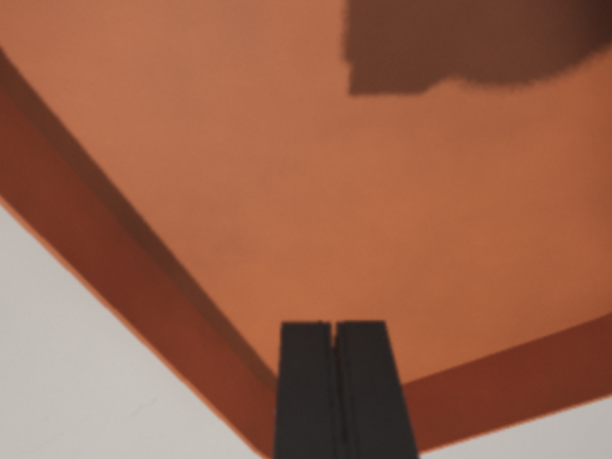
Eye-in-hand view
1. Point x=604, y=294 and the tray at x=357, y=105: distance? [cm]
About 14.6 centimeters apart.
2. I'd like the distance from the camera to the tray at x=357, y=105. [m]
Its depth is about 0.186 meters.
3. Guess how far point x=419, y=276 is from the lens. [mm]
I'd estimate 234 millimeters.
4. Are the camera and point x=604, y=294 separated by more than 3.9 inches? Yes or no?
yes
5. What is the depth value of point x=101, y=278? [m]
Approximately 0.185 meters.
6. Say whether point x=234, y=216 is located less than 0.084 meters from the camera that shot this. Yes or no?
no
